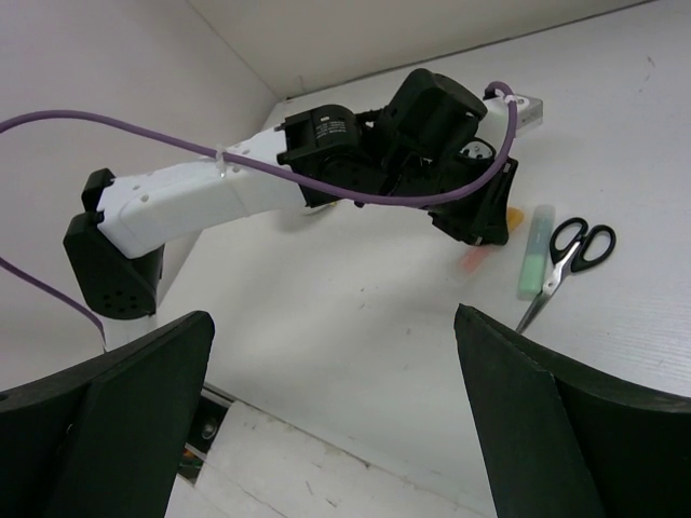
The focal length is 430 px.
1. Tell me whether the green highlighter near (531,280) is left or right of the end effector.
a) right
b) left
a
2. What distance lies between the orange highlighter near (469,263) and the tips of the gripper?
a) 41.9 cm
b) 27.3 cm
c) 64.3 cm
a
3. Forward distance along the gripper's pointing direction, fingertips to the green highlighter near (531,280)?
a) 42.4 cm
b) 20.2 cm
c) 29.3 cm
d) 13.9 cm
b
